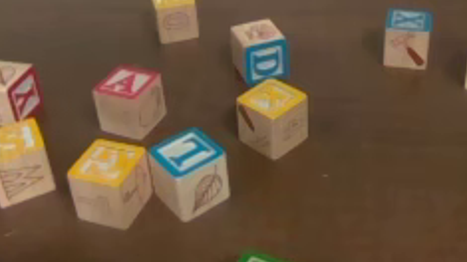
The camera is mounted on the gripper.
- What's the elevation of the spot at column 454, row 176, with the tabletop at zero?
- 0.0 in.
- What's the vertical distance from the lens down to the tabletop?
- 9.7 in.
